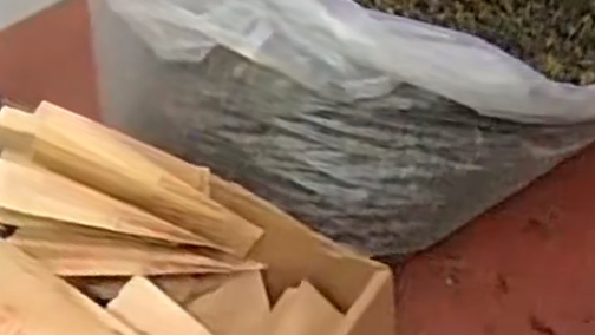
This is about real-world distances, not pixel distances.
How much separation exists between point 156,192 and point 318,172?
0.290ft

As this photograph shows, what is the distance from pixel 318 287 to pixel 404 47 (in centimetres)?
12.8

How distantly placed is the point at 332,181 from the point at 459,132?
0.245 ft

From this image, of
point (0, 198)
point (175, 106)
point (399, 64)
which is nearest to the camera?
point (0, 198)

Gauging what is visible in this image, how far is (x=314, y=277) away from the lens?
15.85 inches

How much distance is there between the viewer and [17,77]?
720mm

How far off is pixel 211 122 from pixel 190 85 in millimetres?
23

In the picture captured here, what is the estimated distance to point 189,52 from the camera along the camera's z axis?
458 mm

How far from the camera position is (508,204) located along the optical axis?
499mm

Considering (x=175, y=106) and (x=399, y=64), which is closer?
(x=399, y=64)

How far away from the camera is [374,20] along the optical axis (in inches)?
17.07

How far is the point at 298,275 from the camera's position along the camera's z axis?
409 mm

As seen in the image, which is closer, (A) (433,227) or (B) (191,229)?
(B) (191,229)

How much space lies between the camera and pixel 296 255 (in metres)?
0.41

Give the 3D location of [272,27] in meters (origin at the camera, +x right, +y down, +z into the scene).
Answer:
(-0.012, -0.071, 0.442)

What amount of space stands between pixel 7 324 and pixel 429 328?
20.3 centimetres

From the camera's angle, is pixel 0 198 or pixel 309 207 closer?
pixel 0 198

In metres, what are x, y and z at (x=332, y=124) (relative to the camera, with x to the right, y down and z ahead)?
(0.019, -0.023, 0.453)

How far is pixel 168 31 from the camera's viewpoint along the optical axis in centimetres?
46.0

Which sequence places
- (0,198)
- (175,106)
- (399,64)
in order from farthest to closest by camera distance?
1. (175,106)
2. (399,64)
3. (0,198)

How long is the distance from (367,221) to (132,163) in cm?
12.5

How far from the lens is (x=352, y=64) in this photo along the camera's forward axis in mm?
437

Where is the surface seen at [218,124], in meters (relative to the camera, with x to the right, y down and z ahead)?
(-0.041, -0.023, 0.467)
